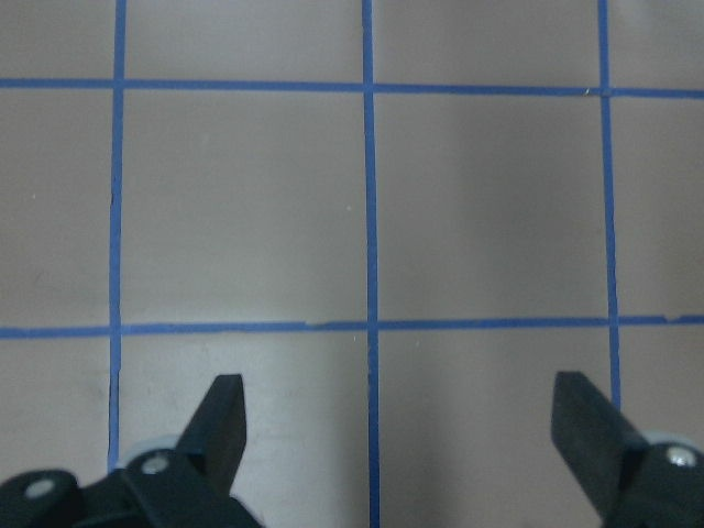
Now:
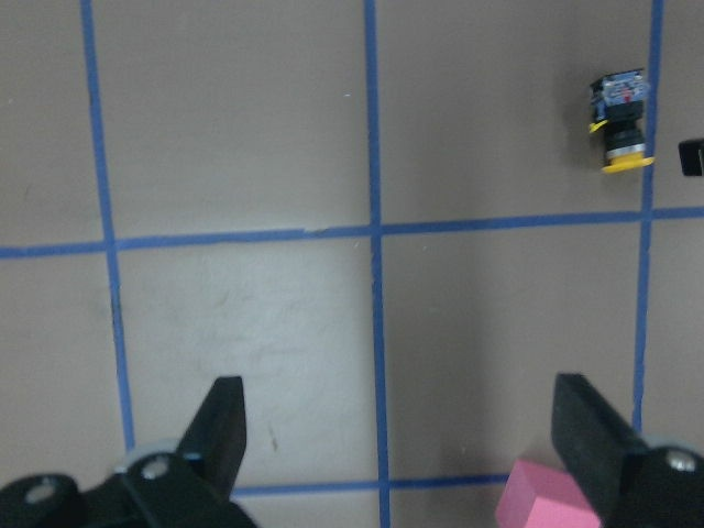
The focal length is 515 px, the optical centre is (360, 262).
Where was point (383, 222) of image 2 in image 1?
[379, 319]
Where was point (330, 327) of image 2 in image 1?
[325, 417]
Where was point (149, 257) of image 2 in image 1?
[153, 343]
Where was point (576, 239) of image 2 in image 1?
[553, 340]
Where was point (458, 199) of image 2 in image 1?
[448, 300]
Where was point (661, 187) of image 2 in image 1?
[624, 298]
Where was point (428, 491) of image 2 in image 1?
out of view
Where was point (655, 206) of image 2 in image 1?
[620, 313]
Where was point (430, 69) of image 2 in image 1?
[426, 186]
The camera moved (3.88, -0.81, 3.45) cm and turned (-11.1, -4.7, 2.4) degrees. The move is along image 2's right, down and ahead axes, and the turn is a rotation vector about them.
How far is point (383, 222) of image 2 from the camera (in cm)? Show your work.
Match in image 1: (379, 319)
Lens distortion: small
With the camera's turn undone = (379, 319) rotated by (11.1, 4.7, -2.4) degrees = (422, 217)
Shift in x = 422 - 383 = 39 px
Pixels from centre = 422 - 360 = 62 px
Depth = (focal length * move right - pixels from centre * move ahead) / shift = (515 * 3.88 - 62 * 3.45) / 39 = (1998.2 - 213.9) / 39 = 1784.3 / 39 = 45.8 cm
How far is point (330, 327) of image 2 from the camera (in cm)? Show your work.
Match in image 1: (325, 417)
Lens distortion: small
With the camera's turn undone = (325, 417) rotated by (11.1, 4.7, -2.4) degrees = (372, 313)
Shift in x = 372 - 330 = 42 px
Pixels from centre = 372 - 360 = 12 px
Depth = (focal length * move right - pixels from centre * move ahead) / shift = (515 * 3.88 - 12 * 3.45) / 42 = (1998.2 - 41.4) / 42 = 1956.8 / 42 = 46.6 cm
